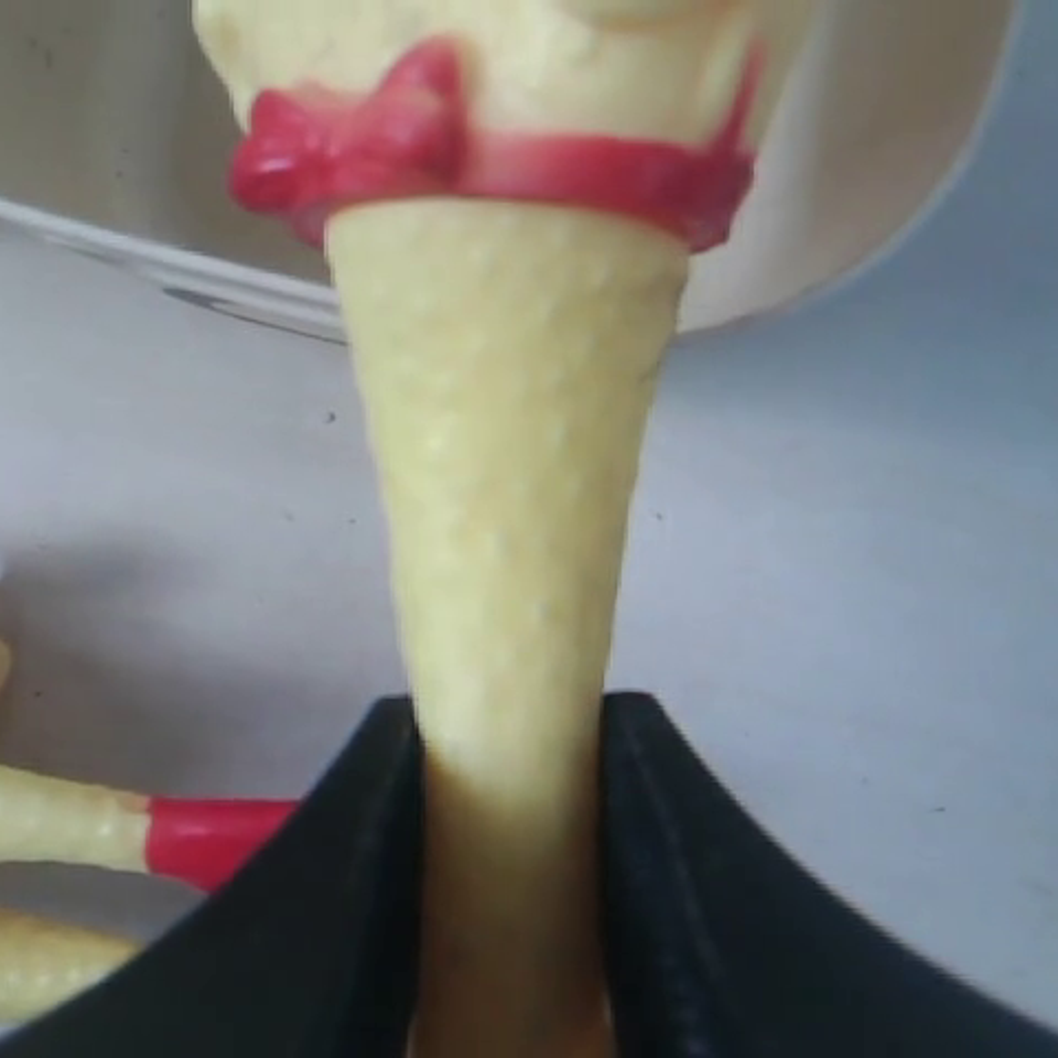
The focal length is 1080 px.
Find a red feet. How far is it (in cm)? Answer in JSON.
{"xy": [322, 153], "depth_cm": 8.9}
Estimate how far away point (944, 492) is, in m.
0.294
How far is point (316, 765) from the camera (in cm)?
28.0
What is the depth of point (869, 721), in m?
0.291
